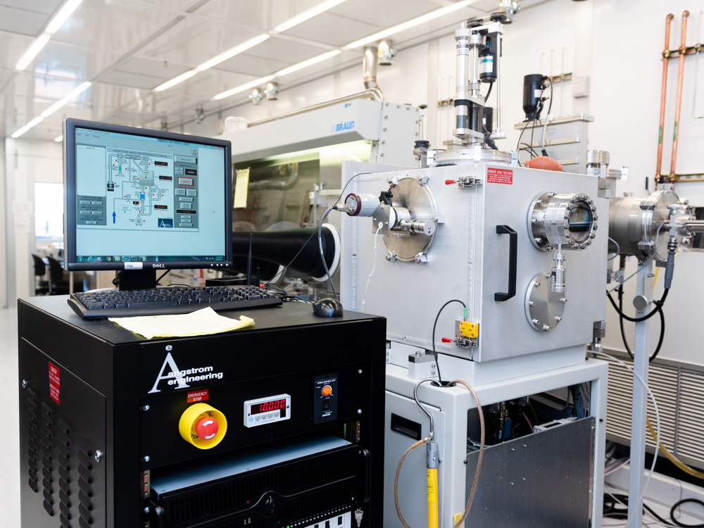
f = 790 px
### Note to self: check how much farther the copper pipe at pixel (x=679, y=91) is from the camera than the black keyboard at pixel (x=170, y=300). [meters]
1.64 metres

### Please tell me the depth of the computer monitor as seen from the camera. [meters]
1.79 metres

### I need to know: is the spot at (x=248, y=302) over 0.78 metres from the camera? Return a boolean.
true

### Checking: how far is the spot at (x=560, y=72) from my camera right now? [meters]
3.95 metres

### Determine whether the spot at (x=74, y=220) is positioned farther from the camera than the spot at (x=562, y=153). Return a boolean.
false

### Can you measure the computer monitor at pixel (x=145, y=199) to the copper pipe at pixel (x=679, y=91)? [meters]
2.48 metres

